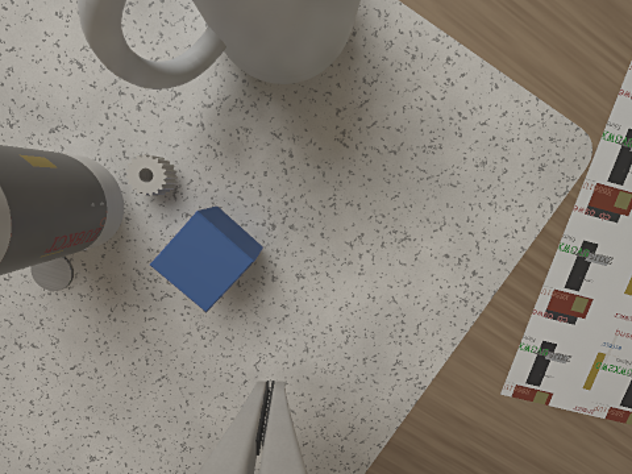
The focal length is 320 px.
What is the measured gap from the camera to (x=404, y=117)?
6.56 inches

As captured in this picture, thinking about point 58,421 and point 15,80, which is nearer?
point 15,80

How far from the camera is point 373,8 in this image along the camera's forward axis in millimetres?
158

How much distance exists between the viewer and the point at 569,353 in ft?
0.63

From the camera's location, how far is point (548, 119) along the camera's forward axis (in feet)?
0.56

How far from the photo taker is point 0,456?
0.627 feet

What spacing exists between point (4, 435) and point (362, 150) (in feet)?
0.90

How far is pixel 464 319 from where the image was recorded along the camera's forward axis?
18.7 centimetres

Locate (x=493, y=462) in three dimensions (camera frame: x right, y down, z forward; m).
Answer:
(0.112, 0.144, 0.204)

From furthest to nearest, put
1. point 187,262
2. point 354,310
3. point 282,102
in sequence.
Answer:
point 354,310
point 282,102
point 187,262

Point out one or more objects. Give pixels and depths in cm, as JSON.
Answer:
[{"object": "coin", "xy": [53, 274], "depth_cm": 17.2}, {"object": "gear", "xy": [142, 175], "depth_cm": 15.7}, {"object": "block", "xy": [207, 256], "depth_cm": 14.1}]

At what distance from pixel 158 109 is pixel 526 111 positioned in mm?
191

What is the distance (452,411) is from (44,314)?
0.815ft

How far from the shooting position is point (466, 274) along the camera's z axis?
0.18 metres

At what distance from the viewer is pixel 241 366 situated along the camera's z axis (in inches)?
7.35

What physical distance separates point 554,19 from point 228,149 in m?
0.18

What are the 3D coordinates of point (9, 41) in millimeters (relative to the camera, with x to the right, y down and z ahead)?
(-152, -97, 154)
